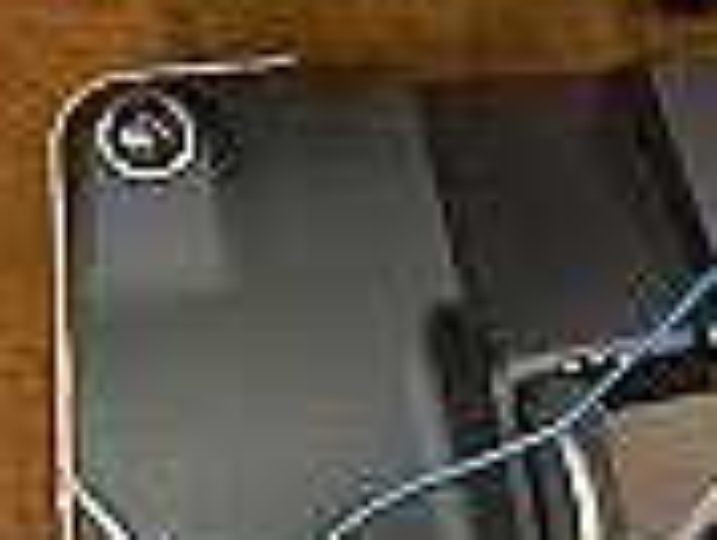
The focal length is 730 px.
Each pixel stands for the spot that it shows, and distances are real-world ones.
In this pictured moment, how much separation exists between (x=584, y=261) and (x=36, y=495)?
50.5cm

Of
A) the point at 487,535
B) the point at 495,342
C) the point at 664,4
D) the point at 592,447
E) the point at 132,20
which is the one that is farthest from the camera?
the point at 664,4

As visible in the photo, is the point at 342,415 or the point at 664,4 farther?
the point at 664,4

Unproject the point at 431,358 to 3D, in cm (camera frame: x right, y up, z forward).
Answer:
(4.3, -5.2, 42.7)

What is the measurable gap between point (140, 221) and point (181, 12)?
427mm

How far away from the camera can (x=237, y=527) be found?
399 millimetres

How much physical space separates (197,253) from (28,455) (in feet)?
1.132

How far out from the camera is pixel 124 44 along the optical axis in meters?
0.778

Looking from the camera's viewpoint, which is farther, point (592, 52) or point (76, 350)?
point (592, 52)

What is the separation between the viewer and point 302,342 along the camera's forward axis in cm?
43.1

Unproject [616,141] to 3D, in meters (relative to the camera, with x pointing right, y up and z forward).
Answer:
(0.201, 0.101, 0.547)

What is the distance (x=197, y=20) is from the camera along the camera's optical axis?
79.7 cm

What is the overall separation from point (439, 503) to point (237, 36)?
57.5 cm

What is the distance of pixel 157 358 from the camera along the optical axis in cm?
42.9

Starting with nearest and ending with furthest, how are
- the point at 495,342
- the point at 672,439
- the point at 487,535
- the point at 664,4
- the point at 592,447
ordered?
1. the point at 672,439
2. the point at 592,447
3. the point at 487,535
4. the point at 495,342
5. the point at 664,4

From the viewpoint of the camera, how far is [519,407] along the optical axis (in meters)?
0.399

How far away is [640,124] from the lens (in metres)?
0.542

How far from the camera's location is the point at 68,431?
0.414 meters

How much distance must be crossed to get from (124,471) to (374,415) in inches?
5.22

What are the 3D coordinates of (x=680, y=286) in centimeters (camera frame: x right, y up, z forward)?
(23.2, -1.2, 50.1)

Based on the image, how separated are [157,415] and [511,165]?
28.9 centimetres

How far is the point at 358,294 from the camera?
44.2cm

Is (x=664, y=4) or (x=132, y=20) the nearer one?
(x=132, y=20)
